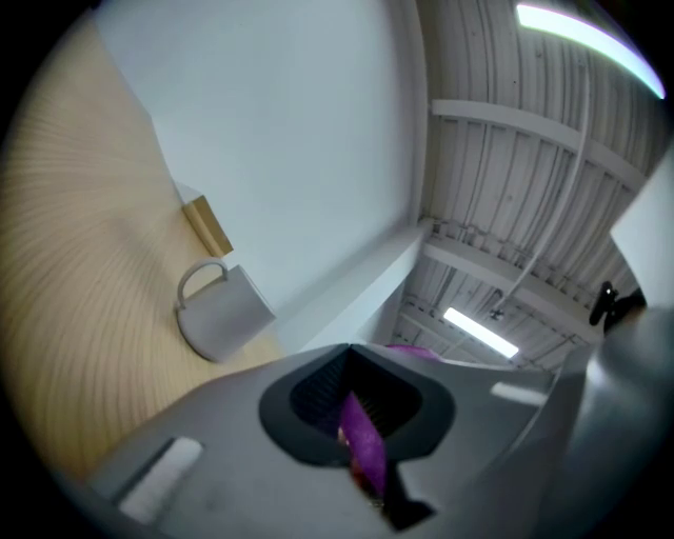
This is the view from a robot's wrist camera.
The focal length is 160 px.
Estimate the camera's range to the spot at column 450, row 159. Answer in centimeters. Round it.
About 128 centimeters
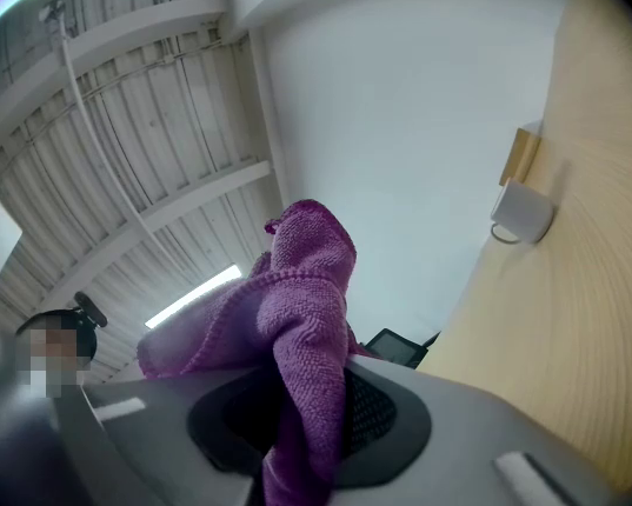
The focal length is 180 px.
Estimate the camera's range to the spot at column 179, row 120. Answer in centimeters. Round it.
About 112 centimeters
